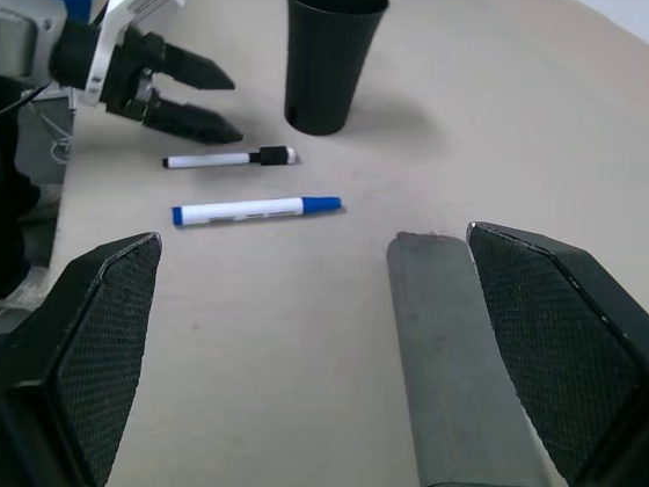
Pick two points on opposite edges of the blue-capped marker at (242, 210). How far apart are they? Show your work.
Real size ≈ 12.6 cm
Edge pixels: (172, 216), (341, 203)
Apparent size = √((341 - 172)² + (216 - 203)²) = 169 px
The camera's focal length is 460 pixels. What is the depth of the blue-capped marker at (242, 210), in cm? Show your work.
Depth = focal length · real size / apparent size = 460 · 12.6 / 169 = 34.3 cm
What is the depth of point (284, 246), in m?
0.33
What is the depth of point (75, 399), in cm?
6.1
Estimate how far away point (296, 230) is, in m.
0.34
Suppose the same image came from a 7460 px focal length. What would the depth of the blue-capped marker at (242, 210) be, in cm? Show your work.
Depth = focal length · real size / apparent size = 7460 · 12.6 / 169 = 556.2 cm
